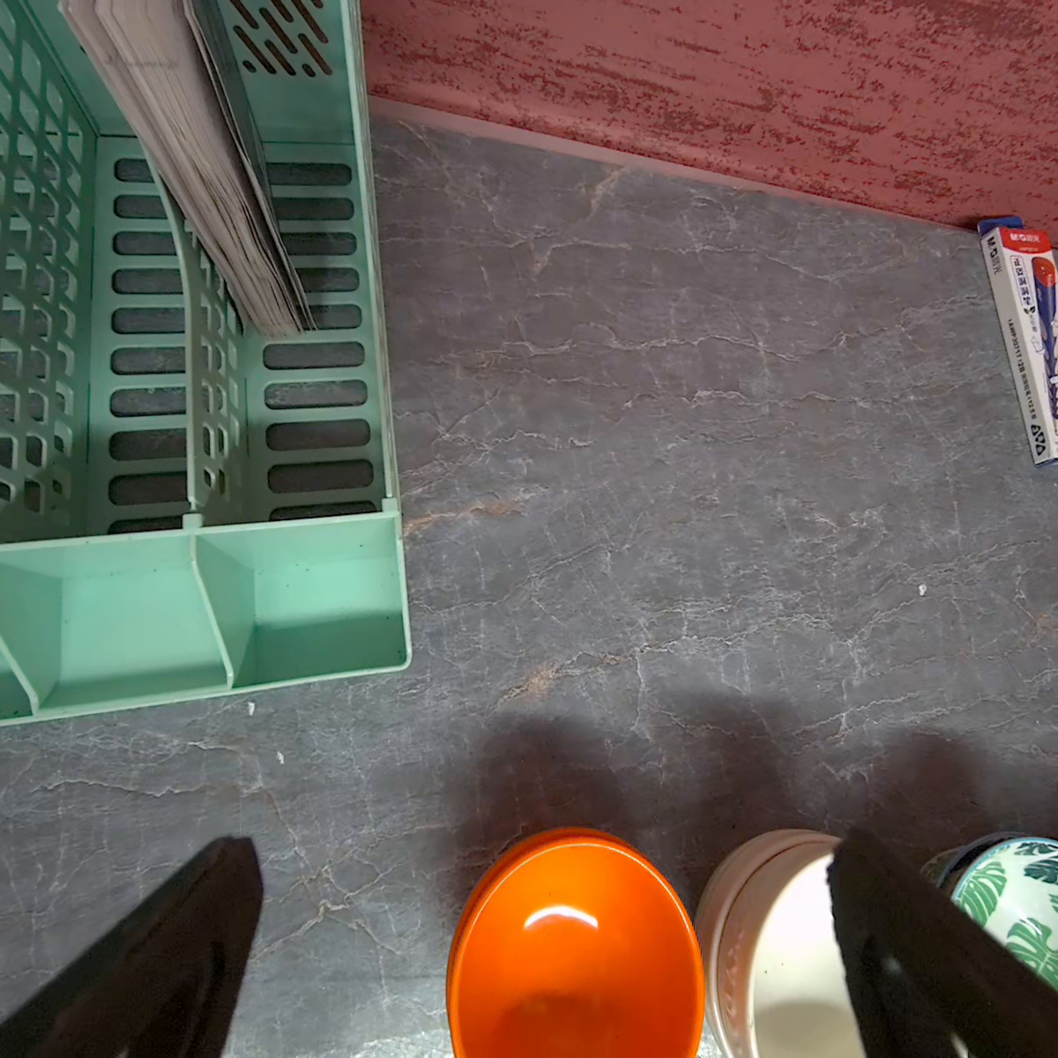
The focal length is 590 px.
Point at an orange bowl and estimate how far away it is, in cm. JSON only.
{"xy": [574, 964], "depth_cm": 29.7}
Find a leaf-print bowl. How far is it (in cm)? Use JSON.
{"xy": [1038, 894], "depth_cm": 33.3}
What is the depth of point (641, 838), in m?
0.339
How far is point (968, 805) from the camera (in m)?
0.380
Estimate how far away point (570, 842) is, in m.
0.269
